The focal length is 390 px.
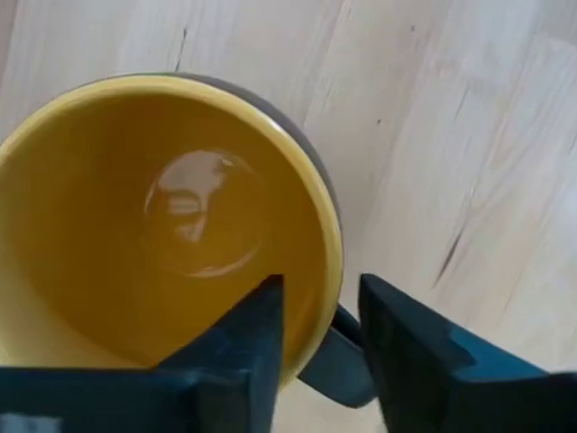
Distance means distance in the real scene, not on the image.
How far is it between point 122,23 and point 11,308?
13.8 centimetres

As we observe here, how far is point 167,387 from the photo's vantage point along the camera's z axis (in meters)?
0.034

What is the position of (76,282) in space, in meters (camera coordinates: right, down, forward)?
(-0.069, 0.021, 0.124)

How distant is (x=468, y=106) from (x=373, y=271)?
9.8cm

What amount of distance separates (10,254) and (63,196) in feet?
0.074

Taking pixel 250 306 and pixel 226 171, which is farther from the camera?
pixel 226 171

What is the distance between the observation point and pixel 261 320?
0.075 m

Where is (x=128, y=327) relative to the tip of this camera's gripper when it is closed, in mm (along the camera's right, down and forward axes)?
(-63, 17, 21)

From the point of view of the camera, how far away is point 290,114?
7.59 inches

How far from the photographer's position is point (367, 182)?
0.660ft

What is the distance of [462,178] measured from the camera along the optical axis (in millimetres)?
206

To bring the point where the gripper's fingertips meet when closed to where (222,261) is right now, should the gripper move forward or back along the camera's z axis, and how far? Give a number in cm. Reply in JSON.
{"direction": "forward", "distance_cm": 4.9}

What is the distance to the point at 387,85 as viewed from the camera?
0.195 metres

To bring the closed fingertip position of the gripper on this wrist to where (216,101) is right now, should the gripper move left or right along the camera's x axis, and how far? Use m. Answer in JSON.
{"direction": "left", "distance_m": 0.024}

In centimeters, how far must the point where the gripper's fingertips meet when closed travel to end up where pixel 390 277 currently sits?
11.1

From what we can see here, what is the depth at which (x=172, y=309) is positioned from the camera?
14.3 centimetres

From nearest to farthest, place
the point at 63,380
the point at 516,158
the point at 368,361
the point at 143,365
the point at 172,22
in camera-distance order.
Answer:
the point at 63,380 < the point at 368,361 < the point at 143,365 < the point at 172,22 < the point at 516,158

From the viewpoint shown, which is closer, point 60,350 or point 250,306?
point 250,306

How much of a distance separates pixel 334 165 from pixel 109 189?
10.8cm

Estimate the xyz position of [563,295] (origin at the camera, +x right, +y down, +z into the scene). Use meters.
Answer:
(0.157, 0.045, 0.222)

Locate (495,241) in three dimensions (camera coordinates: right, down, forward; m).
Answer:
(0.113, 0.013, 0.213)

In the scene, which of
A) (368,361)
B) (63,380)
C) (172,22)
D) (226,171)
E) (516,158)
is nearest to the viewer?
(63,380)

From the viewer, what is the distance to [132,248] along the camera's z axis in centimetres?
14.8

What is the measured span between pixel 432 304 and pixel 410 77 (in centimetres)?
12.1

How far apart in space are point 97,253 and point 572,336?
0.841ft

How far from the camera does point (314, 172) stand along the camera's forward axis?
8.8cm

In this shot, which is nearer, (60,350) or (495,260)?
(60,350)
